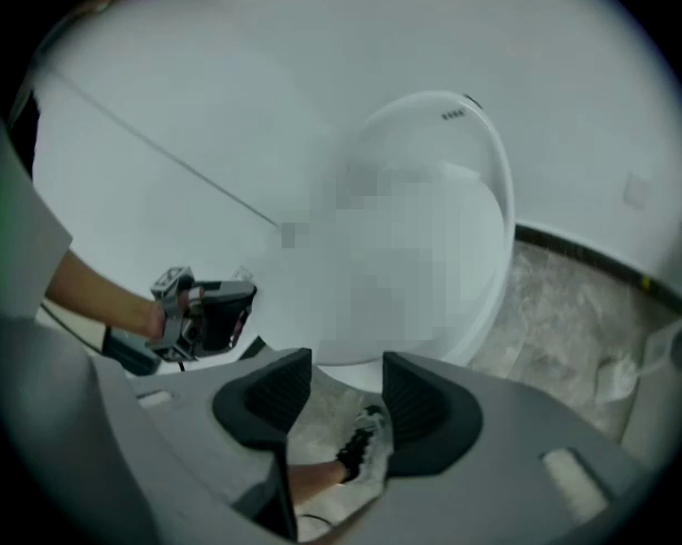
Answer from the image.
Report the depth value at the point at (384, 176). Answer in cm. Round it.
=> 42 centimeters
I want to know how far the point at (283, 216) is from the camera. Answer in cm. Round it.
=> 86 centimeters
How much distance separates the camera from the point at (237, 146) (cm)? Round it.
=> 62 centimeters
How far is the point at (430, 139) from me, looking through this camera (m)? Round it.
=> 0.28 meters
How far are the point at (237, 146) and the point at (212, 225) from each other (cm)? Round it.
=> 40 centimeters
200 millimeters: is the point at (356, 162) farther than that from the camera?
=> yes
